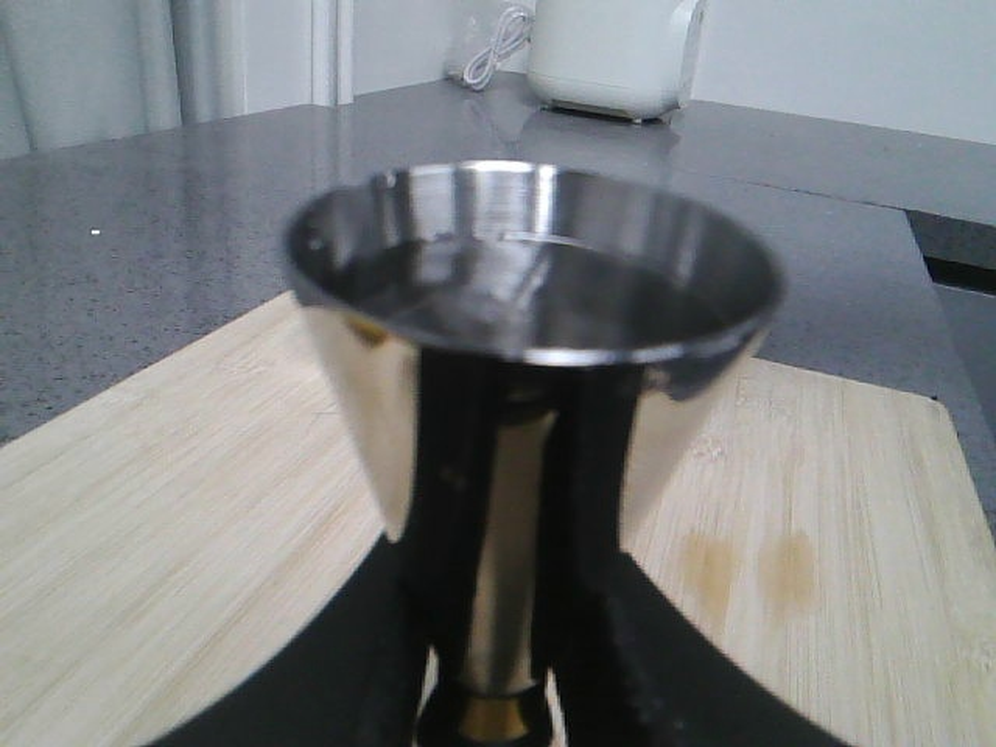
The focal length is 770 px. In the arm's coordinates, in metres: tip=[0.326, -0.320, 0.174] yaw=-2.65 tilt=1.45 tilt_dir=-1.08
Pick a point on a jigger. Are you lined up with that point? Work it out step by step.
Jigger: at (531, 327)
Going straight down, the gripper lands at: (496, 560)
Error right in the picture ≈ 0.002 m
Error up in the picture ≈ 0.006 m
Picture right, in the arm's axes = (cos(yaw), sin(yaw)) = (cos(-2.65), sin(-2.65)) = (-0.882, -0.472)
Picture up, in the arm's axes = (-sin(yaw), cos(yaw)) = (0.472, -0.882)
Move = error right × picture right + error up × picture up = 0.002 × (-0.882, -0.472) + 0.006 × (0.472, -0.882) = (0.001, -0.006) m
New position = tip + move = (0.326, -0.320) + (0.001, -0.006) = (0.327, -0.326) m
Distance to move = √(0.001² + (-0.006)²) = 0.006 m
Lined up (within 0.02 m)? 0.006 < 0.02, so yes
